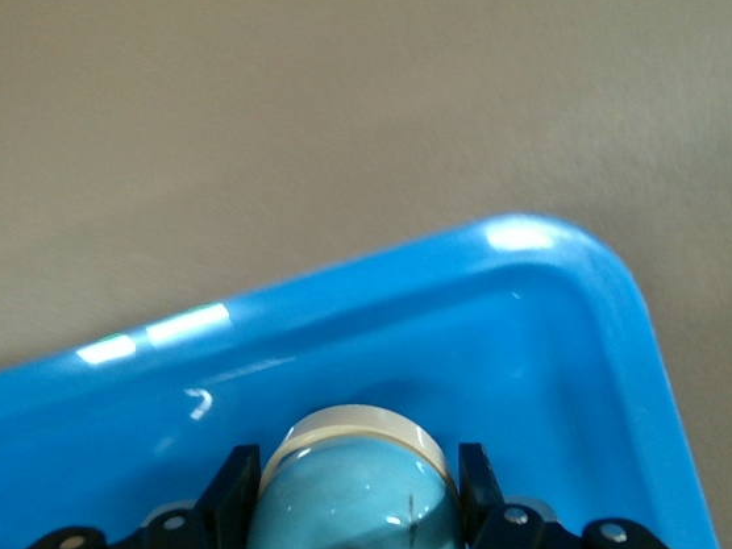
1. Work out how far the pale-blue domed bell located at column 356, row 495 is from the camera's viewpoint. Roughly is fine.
12 cm.
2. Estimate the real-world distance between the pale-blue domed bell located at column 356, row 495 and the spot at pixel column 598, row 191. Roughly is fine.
13 cm.
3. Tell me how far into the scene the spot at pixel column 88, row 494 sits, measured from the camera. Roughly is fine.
20 cm.
